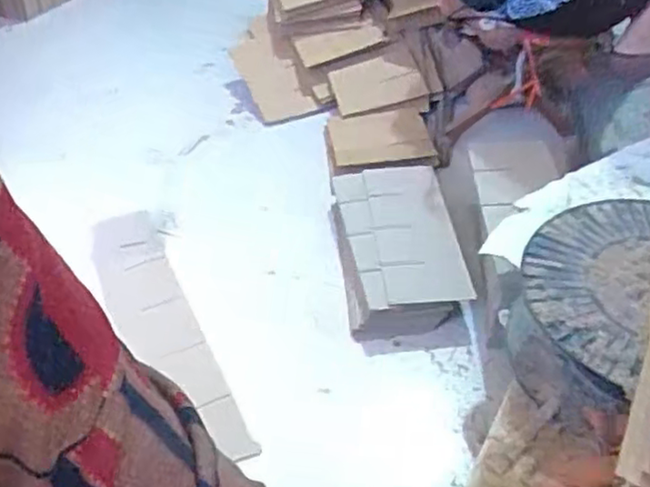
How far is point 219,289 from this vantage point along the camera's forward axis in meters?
1.236

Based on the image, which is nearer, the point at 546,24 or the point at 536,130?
the point at 546,24

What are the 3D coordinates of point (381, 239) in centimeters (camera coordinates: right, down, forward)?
(9.5, -0.7, 115.5)

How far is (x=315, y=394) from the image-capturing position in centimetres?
100.8

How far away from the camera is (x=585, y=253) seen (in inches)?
27.48

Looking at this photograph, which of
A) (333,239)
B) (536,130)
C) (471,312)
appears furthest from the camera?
(536,130)

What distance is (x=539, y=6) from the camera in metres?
1.101

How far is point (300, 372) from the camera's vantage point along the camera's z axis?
106.6 centimetres

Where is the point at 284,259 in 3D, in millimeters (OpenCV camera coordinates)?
(-74, 29, 1218)

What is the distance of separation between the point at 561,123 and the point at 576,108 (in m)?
0.049

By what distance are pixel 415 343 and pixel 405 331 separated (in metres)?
0.025

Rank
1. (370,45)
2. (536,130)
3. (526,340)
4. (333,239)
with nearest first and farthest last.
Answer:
(526,340) < (333,239) < (536,130) < (370,45)

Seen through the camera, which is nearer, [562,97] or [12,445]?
[12,445]

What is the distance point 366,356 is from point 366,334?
0.034 m

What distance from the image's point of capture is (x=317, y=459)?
936 mm

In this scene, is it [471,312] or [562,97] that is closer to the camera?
[471,312]

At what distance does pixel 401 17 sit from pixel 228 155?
0.489 m

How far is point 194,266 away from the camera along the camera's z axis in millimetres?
1272

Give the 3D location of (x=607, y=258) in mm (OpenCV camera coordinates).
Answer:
(280, 15, 685)

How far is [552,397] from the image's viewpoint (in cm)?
68.9

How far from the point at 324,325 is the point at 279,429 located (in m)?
0.194

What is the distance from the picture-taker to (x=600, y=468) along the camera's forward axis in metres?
0.608

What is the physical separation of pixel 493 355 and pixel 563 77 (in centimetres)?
55.4
